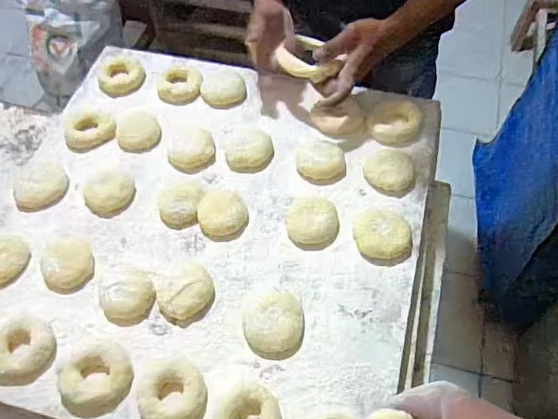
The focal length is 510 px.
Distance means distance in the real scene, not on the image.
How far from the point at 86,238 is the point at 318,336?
341 millimetres

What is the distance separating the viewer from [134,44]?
206.0 cm

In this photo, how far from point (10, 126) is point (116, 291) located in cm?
51.9

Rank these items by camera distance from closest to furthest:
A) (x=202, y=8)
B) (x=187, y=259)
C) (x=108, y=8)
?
(x=187, y=259) → (x=108, y=8) → (x=202, y=8)

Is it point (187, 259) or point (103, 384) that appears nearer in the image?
point (103, 384)

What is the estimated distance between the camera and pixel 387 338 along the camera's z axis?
0.589 meters

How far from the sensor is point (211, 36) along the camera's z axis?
2040 millimetres

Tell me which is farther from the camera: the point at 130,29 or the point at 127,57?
the point at 130,29

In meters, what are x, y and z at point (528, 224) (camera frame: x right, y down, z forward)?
(0.622, 0.038, 1.268)

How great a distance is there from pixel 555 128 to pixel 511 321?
508 mm

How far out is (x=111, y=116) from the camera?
81.5cm

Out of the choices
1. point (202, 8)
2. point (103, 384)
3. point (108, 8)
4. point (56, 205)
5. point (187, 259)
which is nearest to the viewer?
point (103, 384)

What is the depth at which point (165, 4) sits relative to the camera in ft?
6.366

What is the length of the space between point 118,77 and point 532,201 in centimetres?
100.9

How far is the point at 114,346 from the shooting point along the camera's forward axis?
0.597 metres

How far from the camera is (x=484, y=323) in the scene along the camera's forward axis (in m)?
1.487

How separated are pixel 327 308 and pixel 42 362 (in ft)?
1.135

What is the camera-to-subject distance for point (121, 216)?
2.326 ft

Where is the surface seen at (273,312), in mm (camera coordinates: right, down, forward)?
(-7, 119, 588)

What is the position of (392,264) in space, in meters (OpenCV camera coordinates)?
(0.143, 0.069, 0.635)

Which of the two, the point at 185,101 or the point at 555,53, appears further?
the point at 555,53

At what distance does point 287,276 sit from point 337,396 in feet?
0.519

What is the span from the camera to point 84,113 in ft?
2.687
